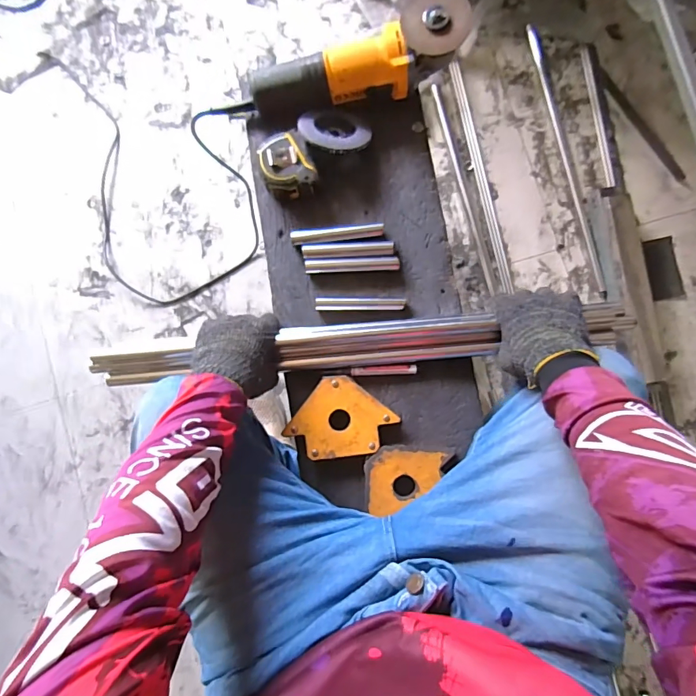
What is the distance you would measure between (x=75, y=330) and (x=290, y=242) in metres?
0.70

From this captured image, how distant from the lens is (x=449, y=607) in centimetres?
38.5

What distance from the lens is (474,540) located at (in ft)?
1.36

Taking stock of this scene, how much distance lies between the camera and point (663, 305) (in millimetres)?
956

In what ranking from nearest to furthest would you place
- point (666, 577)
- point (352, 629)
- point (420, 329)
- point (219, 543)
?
point (666, 577)
point (352, 629)
point (219, 543)
point (420, 329)

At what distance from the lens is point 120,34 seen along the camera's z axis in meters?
1.09

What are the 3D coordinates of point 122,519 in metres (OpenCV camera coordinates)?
(-0.165, 0.127, 0.310)

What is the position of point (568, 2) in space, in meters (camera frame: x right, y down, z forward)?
(0.512, -0.797, 1.043)

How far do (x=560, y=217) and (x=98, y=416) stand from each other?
3.758 ft

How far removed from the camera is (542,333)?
1.546 feet

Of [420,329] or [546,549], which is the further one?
[420,329]

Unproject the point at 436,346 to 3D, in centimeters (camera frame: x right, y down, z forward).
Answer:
(11.6, 0.0, 56.0)

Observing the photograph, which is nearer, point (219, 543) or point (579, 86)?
point (219, 543)

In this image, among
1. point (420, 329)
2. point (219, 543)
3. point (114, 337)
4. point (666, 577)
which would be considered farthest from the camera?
point (114, 337)

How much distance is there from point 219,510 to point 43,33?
127.9 centimetres

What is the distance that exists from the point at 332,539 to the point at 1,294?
104.1cm

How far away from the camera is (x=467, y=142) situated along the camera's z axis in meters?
1.02

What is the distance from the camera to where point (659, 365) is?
0.92 meters

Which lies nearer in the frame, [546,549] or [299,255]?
[546,549]

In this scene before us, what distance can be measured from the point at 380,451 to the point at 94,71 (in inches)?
45.68

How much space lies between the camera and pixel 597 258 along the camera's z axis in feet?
3.14

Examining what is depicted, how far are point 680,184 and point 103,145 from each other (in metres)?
1.34

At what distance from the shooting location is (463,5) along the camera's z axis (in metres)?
0.52
